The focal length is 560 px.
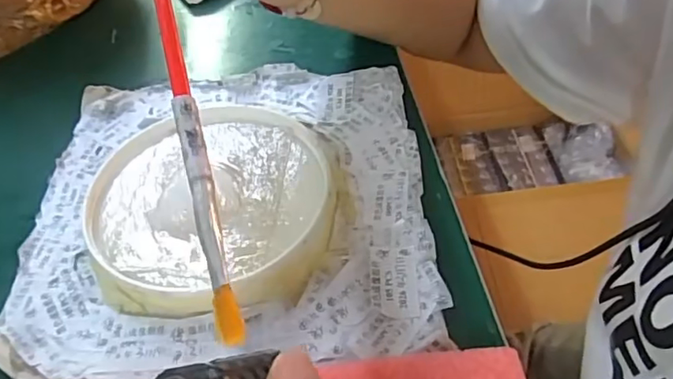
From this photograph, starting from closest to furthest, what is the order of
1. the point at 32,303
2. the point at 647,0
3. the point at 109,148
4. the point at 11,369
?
the point at 11,369, the point at 32,303, the point at 647,0, the point at 109,148

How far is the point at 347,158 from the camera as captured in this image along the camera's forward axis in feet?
0.994

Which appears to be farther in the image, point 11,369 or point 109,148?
point 109,148

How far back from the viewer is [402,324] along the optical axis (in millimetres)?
234

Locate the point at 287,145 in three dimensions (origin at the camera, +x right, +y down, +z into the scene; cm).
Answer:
(-2.6, -2.3, 29.7)

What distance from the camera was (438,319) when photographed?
0.232 metres

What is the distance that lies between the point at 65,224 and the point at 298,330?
13.9 cm

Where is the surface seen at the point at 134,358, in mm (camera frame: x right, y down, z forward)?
(-85, 71, 235)

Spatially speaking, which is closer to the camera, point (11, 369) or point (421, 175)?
point (11, 369)

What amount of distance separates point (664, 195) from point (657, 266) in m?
0.041

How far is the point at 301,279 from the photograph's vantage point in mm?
250

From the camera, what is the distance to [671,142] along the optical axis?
31.0 centimetres

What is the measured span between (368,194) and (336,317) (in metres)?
0.071

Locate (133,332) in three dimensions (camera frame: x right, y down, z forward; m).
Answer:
(-0.088, 0.062, 0.243)

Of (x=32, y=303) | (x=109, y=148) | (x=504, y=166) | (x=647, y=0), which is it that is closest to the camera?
(x=32, y=303)

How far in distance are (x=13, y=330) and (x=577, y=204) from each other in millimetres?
702

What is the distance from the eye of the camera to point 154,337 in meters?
0.241

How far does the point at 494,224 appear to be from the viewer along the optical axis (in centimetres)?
76.8

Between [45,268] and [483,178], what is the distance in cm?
76.3

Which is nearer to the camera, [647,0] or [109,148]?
[647,0]

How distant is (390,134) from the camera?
1.028 feet

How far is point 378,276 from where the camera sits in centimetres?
25.1

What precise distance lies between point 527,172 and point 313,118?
682mm
